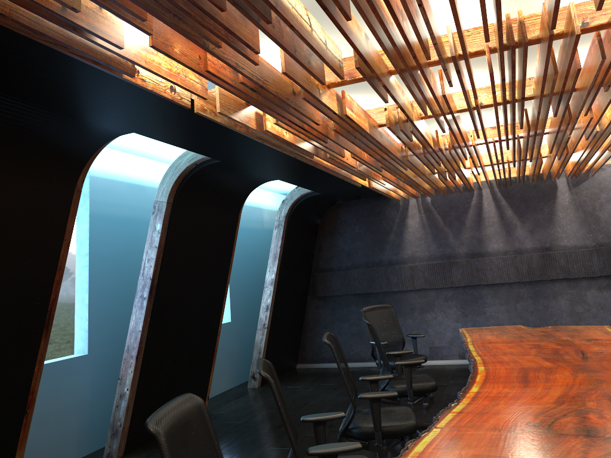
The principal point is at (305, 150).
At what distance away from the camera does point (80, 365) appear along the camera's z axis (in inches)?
231

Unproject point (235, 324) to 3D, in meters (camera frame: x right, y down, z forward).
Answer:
(-1.22, 3.05, 9.16)

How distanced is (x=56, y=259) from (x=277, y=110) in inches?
94.1

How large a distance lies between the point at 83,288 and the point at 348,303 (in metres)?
5.22

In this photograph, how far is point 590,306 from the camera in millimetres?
8462

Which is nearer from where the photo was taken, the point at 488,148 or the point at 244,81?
the point at 244,81

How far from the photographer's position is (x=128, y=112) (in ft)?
13.1

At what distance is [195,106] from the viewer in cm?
377

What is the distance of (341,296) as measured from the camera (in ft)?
32.8

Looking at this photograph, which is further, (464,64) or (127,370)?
(127,370)

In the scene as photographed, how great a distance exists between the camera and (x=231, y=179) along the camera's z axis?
6666mm

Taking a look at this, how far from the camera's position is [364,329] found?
9.71 metres

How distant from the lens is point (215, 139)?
496 centimetres

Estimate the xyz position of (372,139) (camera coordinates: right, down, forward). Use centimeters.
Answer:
(66, -10, 512)

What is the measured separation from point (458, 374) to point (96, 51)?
299 inches

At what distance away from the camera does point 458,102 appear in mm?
4908

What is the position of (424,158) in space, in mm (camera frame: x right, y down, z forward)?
(1454, 95, 6391)

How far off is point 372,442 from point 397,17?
3256 mm

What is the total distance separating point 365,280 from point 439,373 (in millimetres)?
2109

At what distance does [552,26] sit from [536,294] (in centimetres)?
716

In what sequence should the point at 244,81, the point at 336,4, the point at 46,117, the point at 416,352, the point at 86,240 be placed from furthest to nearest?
the point at 416,352
the point at 86,240
the point at 46,117
the point at 244,81
the point at 336,4

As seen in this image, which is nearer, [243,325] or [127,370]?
[127,370]

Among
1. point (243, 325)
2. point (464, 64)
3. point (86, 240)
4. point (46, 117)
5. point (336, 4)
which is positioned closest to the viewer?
point (336, 4)
